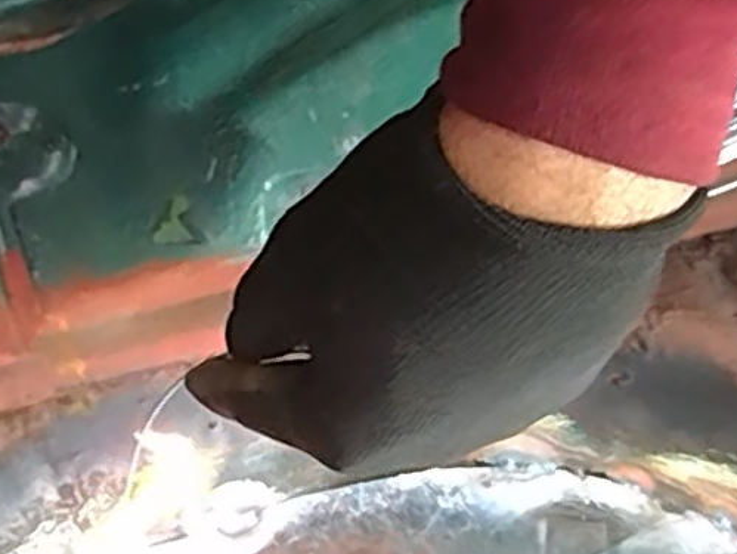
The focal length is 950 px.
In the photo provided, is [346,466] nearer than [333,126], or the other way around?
[346,466]

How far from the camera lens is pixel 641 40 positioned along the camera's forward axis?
0.192 metres

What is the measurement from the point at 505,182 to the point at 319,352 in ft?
0.241

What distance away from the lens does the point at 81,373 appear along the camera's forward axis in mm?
415

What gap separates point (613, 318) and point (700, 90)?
0.059m

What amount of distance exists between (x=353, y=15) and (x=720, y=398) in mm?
244

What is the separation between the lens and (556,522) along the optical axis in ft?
1.583

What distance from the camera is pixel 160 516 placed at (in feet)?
1.549

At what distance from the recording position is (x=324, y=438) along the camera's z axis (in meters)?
0.255

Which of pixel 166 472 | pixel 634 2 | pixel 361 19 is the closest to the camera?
pixel 634 2

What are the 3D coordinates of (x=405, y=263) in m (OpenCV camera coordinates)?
(0.009, -0.003, 0.215)

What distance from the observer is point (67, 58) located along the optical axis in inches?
12.84

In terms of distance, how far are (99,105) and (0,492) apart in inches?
6.92

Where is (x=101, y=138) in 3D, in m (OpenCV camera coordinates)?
(-0.092, -0.048, 0.350)

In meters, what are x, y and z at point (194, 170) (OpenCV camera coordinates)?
(-0.064, -0.039, 0.369)

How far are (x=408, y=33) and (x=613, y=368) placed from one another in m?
0.191

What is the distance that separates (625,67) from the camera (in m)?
0.193

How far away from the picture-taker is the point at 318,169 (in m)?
0.388

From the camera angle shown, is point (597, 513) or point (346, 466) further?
point (597, 513)

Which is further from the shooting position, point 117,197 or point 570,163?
point 117,197

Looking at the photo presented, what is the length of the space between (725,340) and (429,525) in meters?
0.177

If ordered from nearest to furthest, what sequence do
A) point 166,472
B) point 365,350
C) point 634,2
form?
point 634,2 → point 365,350 → point 166,472

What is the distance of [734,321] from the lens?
43.8 cm
